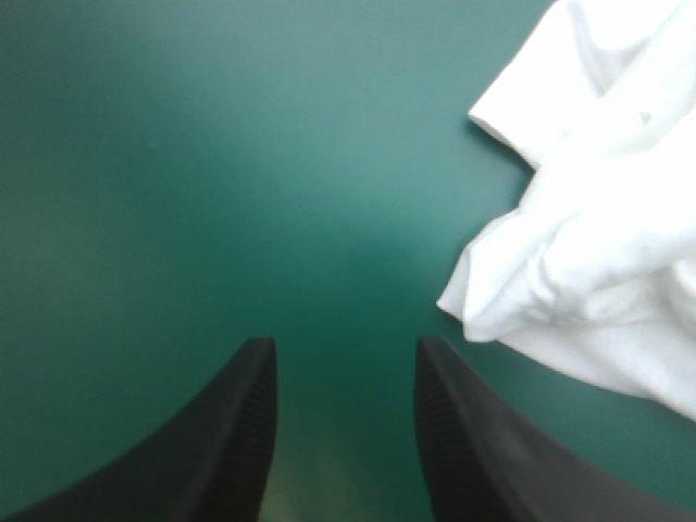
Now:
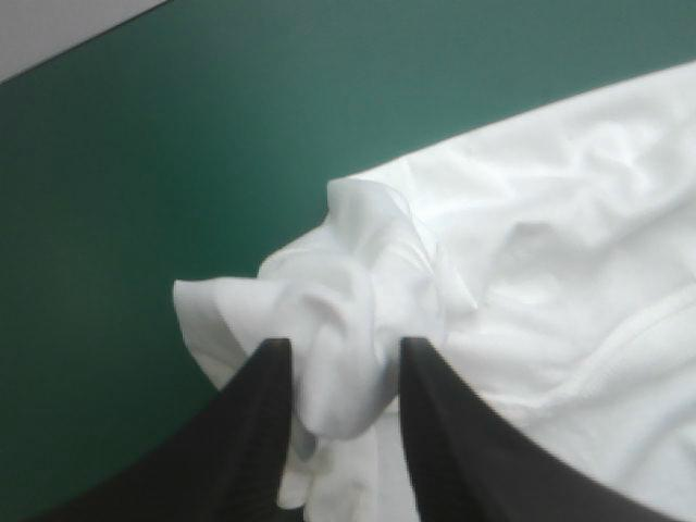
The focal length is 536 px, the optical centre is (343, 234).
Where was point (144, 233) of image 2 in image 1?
out of view
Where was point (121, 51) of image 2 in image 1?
out of view
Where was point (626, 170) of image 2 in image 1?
out of view
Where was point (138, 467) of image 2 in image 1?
on the gripper
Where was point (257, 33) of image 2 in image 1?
out of view
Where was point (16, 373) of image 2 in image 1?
out of view
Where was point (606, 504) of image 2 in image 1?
on the gripper
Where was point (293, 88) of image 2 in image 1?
out of view
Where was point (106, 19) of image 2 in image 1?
out of view
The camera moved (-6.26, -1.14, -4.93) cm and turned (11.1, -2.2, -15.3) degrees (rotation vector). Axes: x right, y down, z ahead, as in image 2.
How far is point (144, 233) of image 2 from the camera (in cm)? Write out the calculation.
Same point in image 1: out of view, so can't triangulate
Depth ~ 26.7 cm
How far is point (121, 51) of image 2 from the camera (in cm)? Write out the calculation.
Same point in image 1: out of view, so can't triangulate
Depth ~ 29.6 cm
